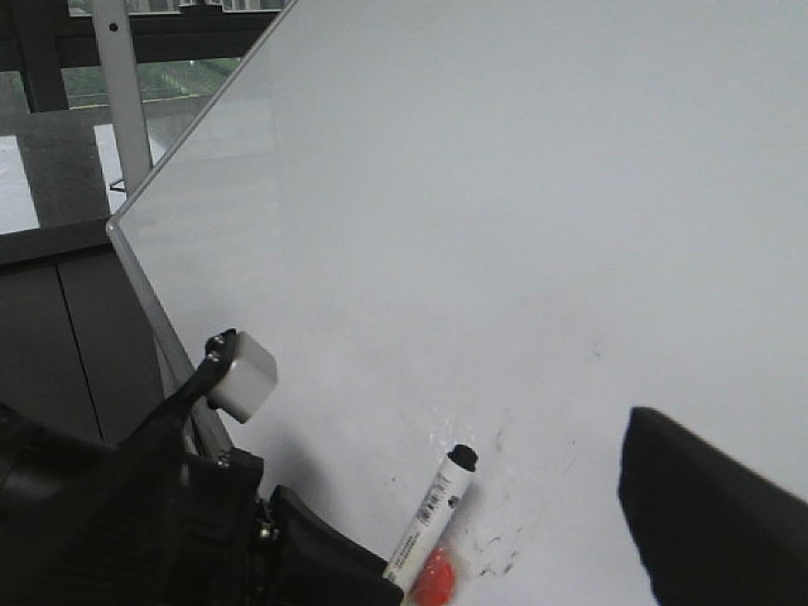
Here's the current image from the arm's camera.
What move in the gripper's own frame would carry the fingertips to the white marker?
25mm right, 134mm down, 168mm forward

